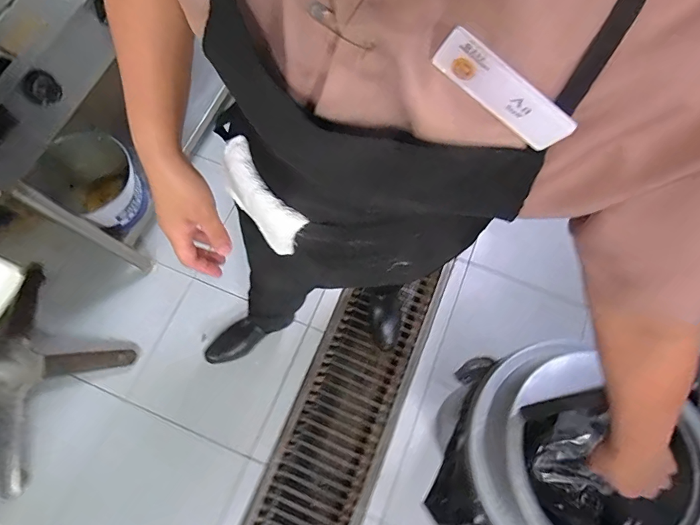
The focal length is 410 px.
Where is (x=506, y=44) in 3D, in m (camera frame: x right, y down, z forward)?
(0.070, -0.098, 0.183)

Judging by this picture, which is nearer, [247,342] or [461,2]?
[461,2]

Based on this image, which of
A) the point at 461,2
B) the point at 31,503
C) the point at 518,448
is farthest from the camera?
the point at 31,503

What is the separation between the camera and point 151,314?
4.285 ft

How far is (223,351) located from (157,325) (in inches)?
10.70

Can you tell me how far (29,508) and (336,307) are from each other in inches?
39.65

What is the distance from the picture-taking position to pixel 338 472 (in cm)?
130.2

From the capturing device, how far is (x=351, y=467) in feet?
4.21

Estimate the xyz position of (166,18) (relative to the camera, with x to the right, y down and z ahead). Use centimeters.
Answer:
(-15.8, -21.0, 35.1)

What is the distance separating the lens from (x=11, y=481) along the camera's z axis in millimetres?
1121

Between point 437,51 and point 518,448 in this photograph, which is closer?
point 437,51

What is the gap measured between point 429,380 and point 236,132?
104.0 cm

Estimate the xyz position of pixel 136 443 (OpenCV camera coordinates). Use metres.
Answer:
(-0.630, 0.534, 1.197)

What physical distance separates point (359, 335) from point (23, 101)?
1.04 meters

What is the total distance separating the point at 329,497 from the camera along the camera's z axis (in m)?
1.30

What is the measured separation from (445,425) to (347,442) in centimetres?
33.1

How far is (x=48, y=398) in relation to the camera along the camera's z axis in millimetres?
1191

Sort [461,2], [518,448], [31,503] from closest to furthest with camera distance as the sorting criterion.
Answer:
[461,2] < [518,448] < [31,503]

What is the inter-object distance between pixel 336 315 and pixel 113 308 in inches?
28.17

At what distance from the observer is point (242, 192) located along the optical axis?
472mm

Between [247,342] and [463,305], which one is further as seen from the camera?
[463,305]

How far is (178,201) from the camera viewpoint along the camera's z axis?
1.304ft

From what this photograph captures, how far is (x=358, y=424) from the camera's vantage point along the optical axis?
1310mm
